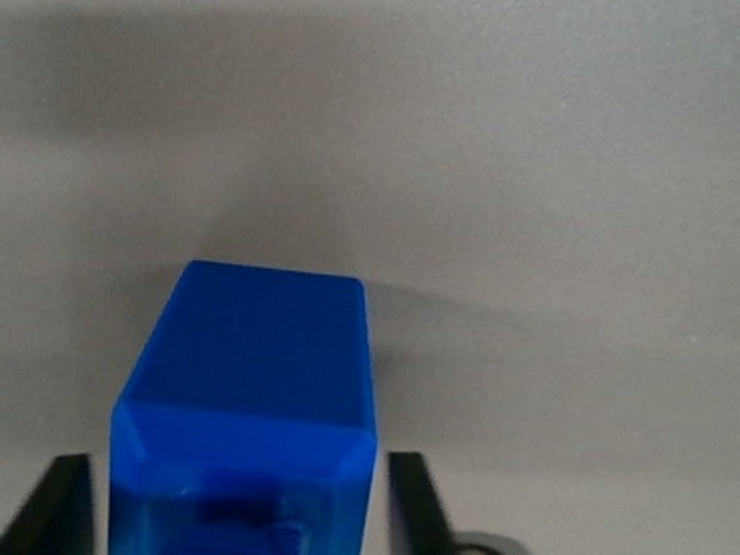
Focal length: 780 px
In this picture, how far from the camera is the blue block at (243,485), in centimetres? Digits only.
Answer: 13.1
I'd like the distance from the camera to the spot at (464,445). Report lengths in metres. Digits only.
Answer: 0.212
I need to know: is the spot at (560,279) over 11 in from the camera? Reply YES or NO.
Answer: NO
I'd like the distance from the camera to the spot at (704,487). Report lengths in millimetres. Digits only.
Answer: 220
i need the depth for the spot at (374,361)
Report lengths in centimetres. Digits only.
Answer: 20.2
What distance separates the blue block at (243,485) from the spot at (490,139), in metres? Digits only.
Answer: 0.097
